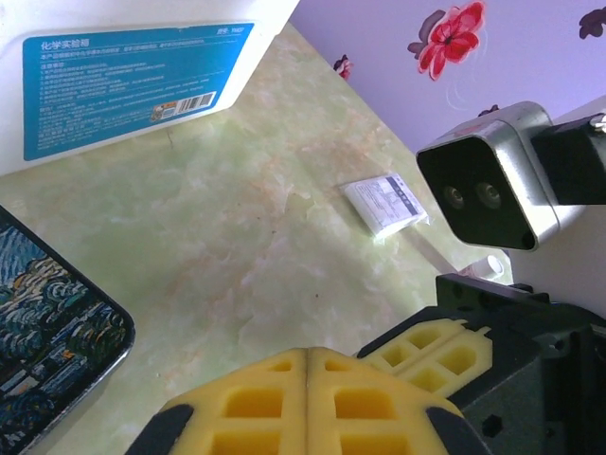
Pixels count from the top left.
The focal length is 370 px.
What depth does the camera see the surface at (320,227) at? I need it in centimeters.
about 39.0 centimeters
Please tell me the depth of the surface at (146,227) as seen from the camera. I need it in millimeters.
about 291 millimeters
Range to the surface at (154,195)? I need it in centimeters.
about 31.0 centimeters
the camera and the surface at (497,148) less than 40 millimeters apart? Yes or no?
no
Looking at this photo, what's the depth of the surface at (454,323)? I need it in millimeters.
about 126 millimeters
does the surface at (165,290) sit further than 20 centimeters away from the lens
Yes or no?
yes
